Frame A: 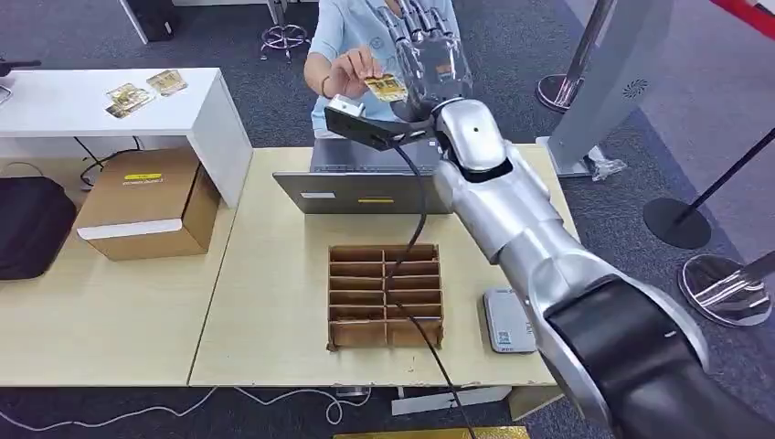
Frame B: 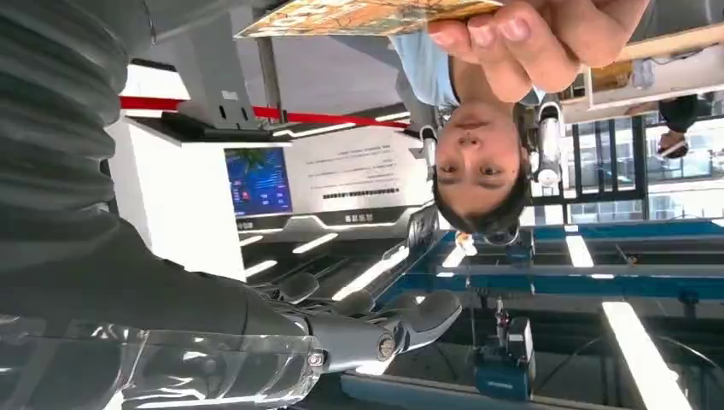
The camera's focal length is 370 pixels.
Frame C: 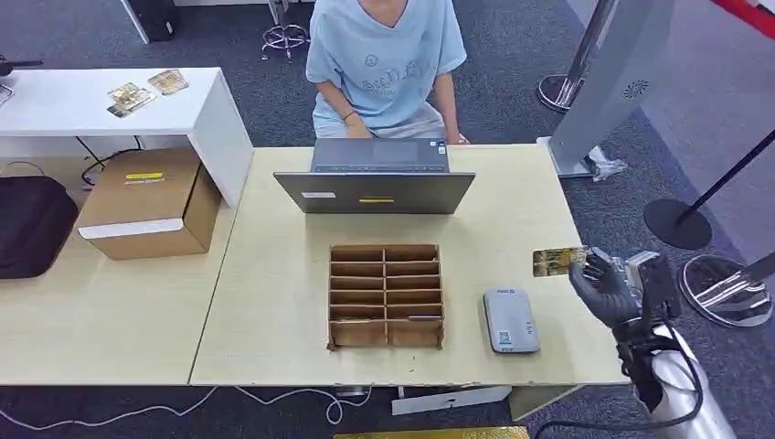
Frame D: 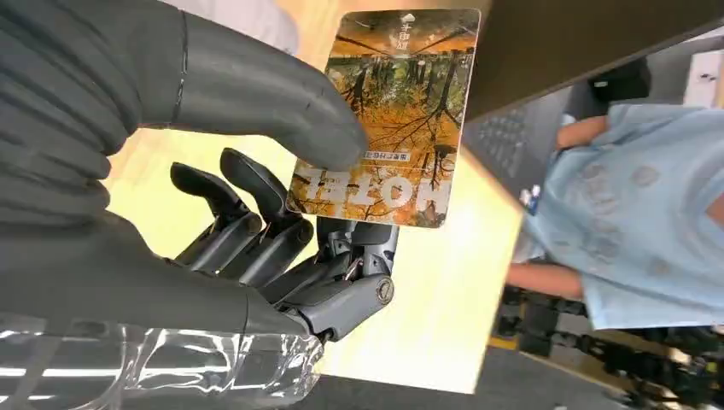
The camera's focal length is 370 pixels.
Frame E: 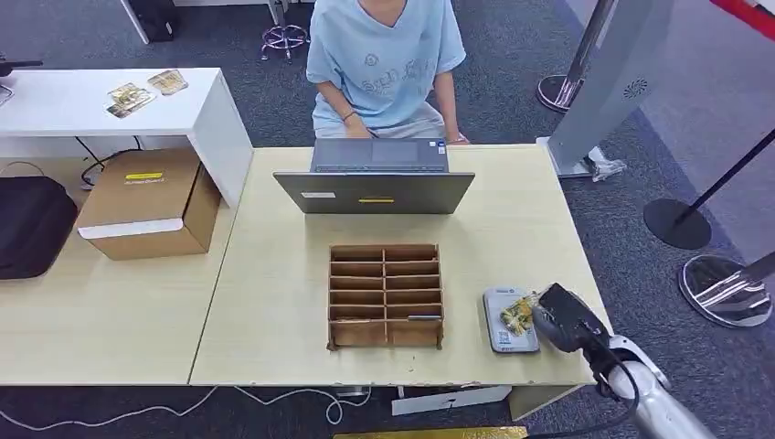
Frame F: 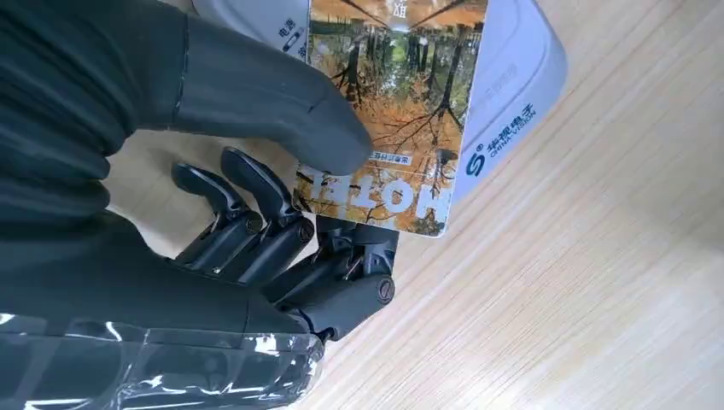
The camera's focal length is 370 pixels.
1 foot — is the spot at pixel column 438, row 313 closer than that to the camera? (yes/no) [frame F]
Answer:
yes
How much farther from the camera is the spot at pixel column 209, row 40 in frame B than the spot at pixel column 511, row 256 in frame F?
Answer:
3.7 feet
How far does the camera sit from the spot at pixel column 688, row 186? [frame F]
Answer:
~0.7 feet
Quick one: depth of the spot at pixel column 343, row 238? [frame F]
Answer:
~0.4 feet
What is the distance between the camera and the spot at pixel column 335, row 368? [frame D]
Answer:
~1.1 feet
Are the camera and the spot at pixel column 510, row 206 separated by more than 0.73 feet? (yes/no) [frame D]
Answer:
yes
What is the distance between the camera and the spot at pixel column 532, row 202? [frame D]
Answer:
~1.8 feet
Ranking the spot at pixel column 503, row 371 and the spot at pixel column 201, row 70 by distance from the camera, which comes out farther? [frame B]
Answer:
the spot at pixel column 503, row 371
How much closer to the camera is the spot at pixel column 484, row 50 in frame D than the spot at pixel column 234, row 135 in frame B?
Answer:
3.1 feet
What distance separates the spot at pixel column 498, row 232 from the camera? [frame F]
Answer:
~0.6 feet
